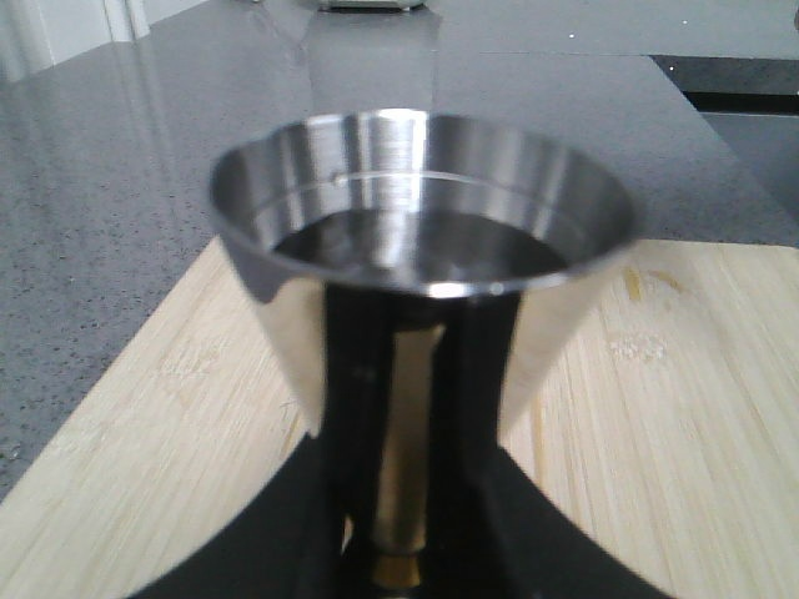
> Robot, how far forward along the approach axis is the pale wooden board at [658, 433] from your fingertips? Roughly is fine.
6 cm
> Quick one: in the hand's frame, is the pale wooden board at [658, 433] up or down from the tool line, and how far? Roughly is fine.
down 4 cm
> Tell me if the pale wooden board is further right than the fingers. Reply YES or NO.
YES
